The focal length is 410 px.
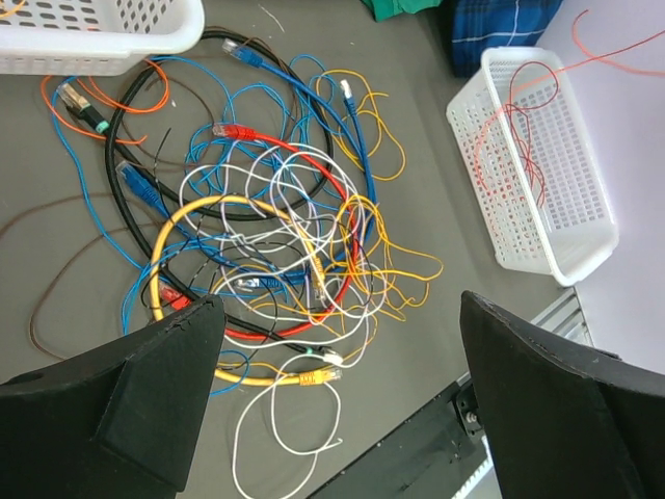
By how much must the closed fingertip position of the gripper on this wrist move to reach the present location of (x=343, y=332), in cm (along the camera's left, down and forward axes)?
(-0.5, 7.1, 29.8)

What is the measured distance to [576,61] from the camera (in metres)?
0.681

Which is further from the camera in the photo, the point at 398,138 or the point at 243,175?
the point at 398,138

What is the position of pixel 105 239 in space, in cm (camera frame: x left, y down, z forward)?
(19.0, -0.9, 33.0)

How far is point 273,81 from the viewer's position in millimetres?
457

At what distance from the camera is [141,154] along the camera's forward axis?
359mm

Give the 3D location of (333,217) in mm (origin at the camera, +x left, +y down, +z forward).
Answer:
(6, -37, 467)

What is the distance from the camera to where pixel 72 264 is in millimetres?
313

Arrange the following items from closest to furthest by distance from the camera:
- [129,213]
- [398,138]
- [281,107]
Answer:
[129,213], [281,107], [398,138]

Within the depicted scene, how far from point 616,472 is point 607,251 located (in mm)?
710

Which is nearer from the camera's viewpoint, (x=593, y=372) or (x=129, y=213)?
(x=593, y=372)

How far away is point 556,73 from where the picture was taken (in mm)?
690

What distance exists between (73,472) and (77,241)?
0.984 feet

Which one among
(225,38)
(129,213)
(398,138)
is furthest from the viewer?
(398,138)

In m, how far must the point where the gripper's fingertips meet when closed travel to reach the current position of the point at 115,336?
0.253

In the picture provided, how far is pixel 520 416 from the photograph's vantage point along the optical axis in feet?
0.323

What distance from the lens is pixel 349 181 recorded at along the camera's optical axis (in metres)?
0.485

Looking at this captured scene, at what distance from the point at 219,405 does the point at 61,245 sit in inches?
7.27

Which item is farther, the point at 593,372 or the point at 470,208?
the point at 470,208

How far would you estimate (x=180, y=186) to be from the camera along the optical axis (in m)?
0.371

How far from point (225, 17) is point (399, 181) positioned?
11.13 inches

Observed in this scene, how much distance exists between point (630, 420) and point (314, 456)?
39.1cm

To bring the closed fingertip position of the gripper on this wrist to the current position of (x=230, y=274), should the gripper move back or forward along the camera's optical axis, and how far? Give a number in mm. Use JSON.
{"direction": "forward", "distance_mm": 234}

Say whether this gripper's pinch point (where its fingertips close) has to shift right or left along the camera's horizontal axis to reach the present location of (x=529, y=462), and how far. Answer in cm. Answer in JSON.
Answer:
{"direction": "right", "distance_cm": 4.4}

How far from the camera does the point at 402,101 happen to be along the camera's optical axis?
584 millimetres

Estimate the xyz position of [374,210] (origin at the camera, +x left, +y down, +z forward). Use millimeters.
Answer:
(-45, -49, 500)

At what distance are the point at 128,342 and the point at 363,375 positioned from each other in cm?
38.3
